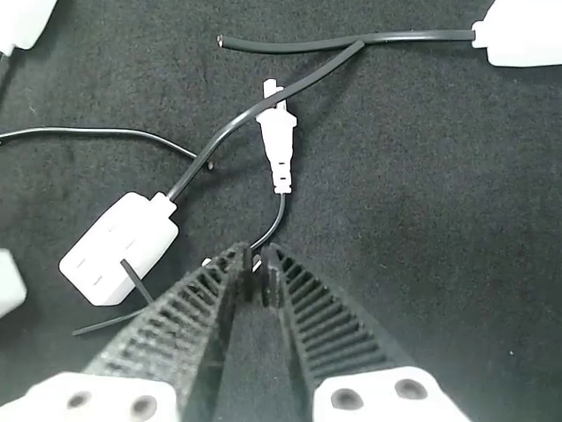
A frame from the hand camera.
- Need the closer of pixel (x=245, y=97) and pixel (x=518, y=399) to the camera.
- Pixel (x=518, y=399).
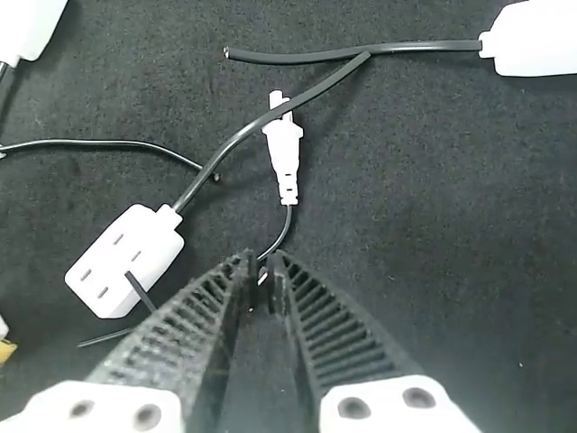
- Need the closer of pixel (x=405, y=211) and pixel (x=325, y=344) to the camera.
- Pixel (x=325, y=344).
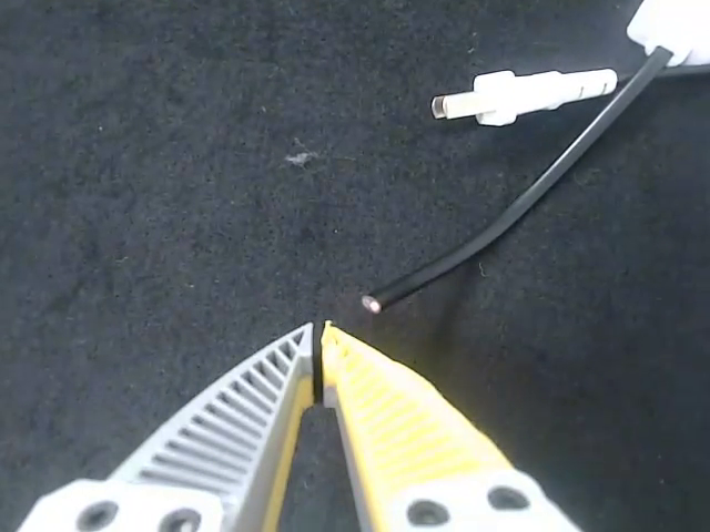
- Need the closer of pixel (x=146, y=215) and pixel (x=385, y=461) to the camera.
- Pixel (x=385, y=461).
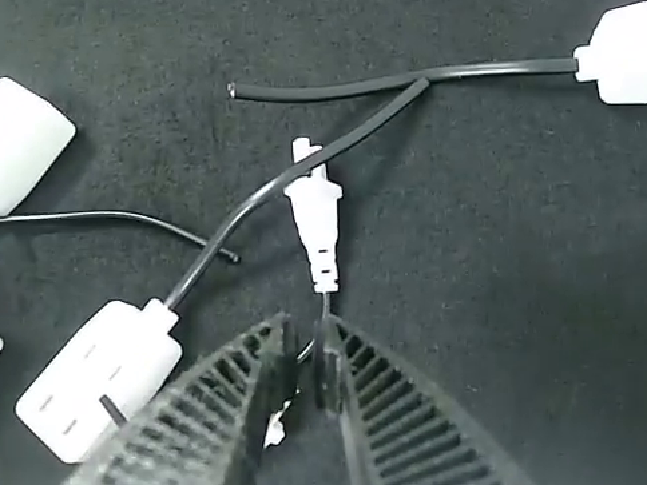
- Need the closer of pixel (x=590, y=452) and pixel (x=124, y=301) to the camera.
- Pixel (x=590, y=452).
